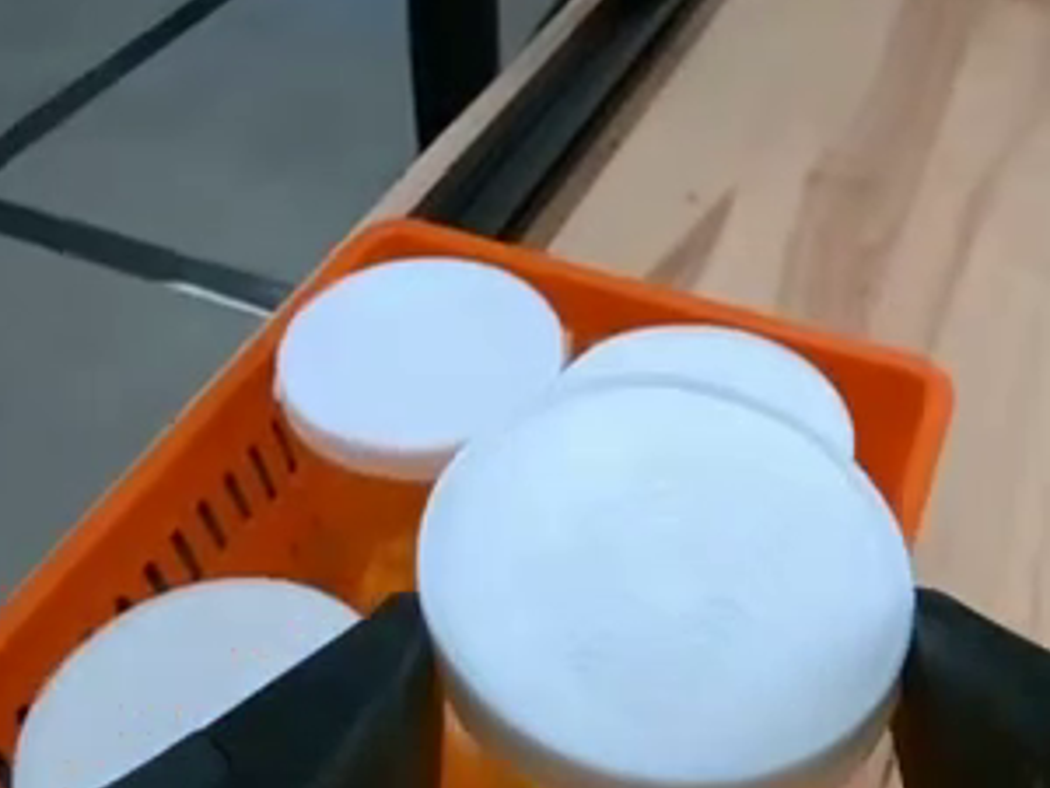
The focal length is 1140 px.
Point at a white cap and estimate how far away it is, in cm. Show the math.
Location: (663, 555)
Endpoints: (422, 581), (907, 622)
Size in pixels = sqrt((907 - 422)**2 + (622 - 581)**2) = 487 px
Physical size ~ 4.2 cm
Depth = focal length * physical size / size in pixels = 1140 * 4.2 / 487 = 9.8 cm
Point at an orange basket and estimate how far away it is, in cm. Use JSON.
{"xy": [204, 513], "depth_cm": 18.5}
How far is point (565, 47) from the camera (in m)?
0.347
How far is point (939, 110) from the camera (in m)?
0.358
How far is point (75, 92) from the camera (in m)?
1.941
